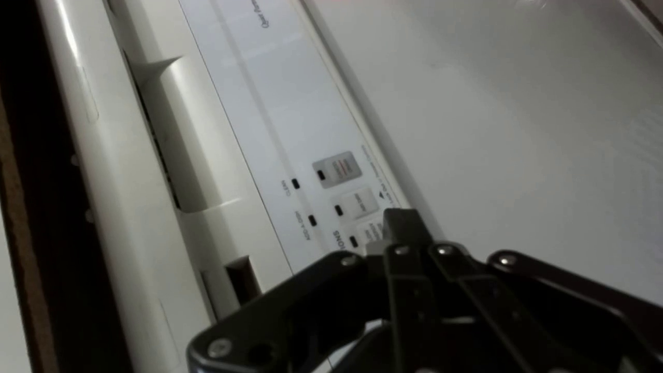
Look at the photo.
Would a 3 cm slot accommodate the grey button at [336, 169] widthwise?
yes
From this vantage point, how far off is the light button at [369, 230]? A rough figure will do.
8 in
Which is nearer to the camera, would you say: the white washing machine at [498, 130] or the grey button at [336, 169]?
the grey button
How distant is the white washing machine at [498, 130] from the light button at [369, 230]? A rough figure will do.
6 in
